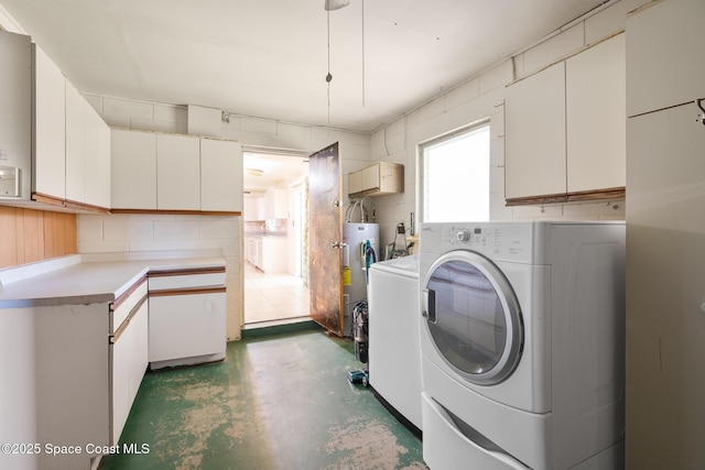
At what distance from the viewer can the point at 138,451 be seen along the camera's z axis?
1649mm

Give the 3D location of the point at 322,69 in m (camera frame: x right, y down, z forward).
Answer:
(-0.24, -1.33, 2.47)

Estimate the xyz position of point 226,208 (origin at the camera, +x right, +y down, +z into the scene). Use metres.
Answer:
(-1.26, -0.26, 3.06)

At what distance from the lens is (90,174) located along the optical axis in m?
2.23

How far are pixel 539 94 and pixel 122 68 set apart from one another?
9.83 ft

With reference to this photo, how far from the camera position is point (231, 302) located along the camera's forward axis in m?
3.26

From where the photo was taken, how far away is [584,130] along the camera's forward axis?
152 cm

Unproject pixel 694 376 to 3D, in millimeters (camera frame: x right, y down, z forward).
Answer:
(1162, 483, 1043)

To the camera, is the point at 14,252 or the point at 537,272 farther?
the point at 14,252

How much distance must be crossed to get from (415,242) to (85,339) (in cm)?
263

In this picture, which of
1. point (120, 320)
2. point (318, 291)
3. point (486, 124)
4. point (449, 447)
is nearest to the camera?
point (449, 447)

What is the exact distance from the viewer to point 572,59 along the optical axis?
156 centimetres

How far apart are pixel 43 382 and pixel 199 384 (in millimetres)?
1079

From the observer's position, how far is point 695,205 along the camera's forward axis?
40.9 inches

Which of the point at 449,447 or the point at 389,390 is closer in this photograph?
the point at 449,447

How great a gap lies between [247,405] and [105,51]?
2687mm

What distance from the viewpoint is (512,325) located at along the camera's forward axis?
42.6 inches

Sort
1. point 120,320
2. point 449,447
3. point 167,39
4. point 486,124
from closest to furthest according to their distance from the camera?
point 449,447
point 120,320
point 167,39
point 486,124

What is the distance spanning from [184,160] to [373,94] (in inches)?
74.9

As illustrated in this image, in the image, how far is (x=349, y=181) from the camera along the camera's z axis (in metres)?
3.97

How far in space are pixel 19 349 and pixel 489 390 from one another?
2.02m

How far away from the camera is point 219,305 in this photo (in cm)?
272

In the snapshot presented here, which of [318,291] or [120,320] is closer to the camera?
[120,320]
